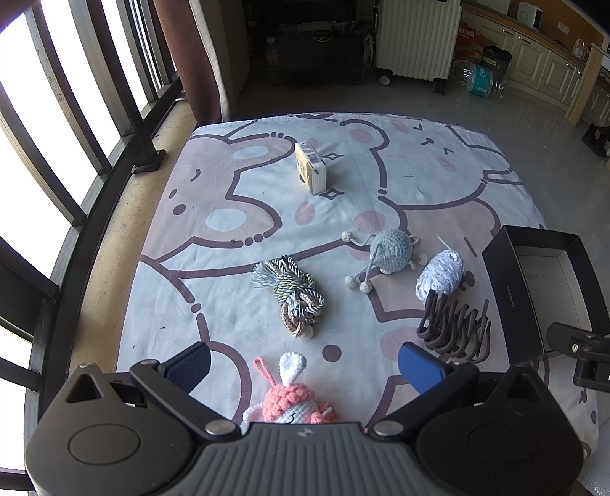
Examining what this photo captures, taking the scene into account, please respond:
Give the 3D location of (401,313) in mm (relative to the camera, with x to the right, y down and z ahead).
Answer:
(116, 40, 328)

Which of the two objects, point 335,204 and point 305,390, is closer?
point 305,390

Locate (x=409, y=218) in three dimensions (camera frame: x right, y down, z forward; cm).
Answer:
(15.4, -9.2, 39.7)

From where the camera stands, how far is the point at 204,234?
1.314 feet

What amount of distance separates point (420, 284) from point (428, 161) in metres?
0.290

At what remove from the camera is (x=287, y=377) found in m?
0.258

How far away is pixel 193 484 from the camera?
41 mm

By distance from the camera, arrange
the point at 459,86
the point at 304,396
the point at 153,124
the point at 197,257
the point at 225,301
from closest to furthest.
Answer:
the point at 304,396 → the point at 225,301 → the point at 197,257 → the point at 153,124 → the point at 459,86

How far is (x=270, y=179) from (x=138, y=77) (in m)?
0.509

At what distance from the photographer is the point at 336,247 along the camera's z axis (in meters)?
0.374

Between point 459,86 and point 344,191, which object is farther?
point 459,86

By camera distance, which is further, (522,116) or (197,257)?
(522,116)

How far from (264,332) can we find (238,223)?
170 mm

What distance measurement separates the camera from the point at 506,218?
40.1cm

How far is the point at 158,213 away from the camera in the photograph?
44.3 centimetres

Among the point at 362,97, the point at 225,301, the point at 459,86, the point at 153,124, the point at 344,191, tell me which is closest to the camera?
the point at 225,301

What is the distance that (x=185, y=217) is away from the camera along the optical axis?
0.422 metres

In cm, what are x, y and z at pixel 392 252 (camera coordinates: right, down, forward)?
(10.1, -3.3, 31.7)

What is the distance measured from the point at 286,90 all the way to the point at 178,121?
1.580 ft

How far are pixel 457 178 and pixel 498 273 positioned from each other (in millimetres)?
217

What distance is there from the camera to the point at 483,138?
1.709ft

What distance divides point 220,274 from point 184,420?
318 mm

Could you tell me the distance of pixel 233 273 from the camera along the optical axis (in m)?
0.365
